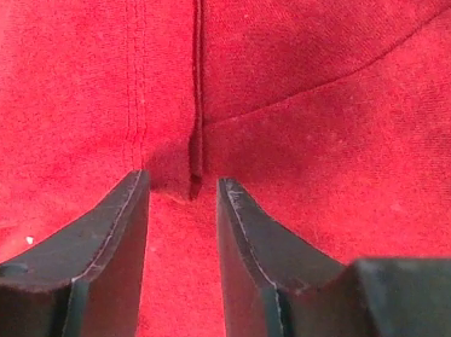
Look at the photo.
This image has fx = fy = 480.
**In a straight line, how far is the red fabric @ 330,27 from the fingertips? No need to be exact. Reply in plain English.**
7 centimetres in a straight line.

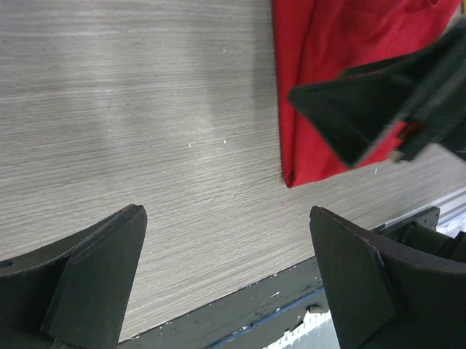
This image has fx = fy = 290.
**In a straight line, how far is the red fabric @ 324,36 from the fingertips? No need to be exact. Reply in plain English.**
22 centimetres in a straight line.

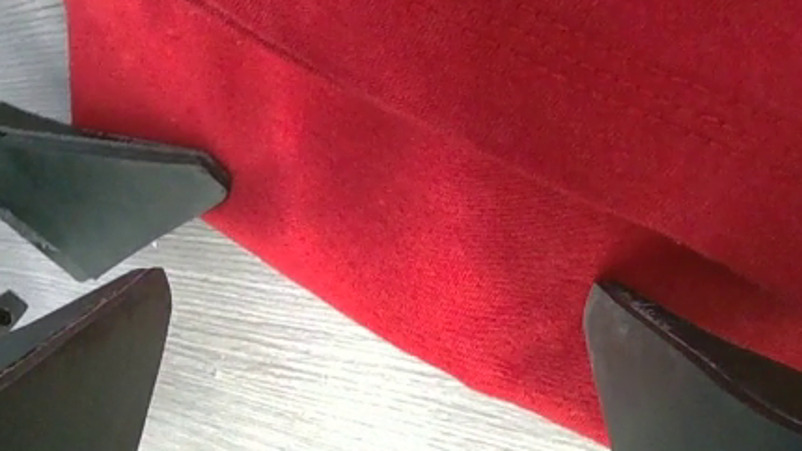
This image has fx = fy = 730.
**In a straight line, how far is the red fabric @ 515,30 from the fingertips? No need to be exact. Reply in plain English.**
6 centimetres in a straight line.

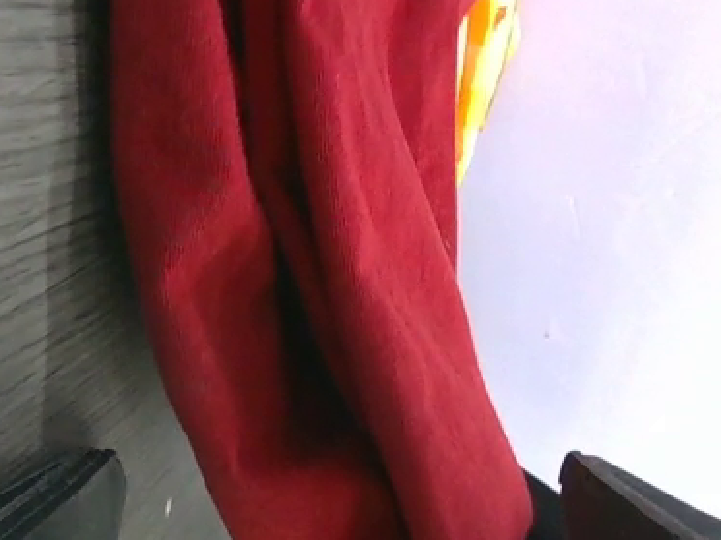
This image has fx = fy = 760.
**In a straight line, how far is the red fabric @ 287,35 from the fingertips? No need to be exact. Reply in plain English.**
8 centimetres in a straight line.

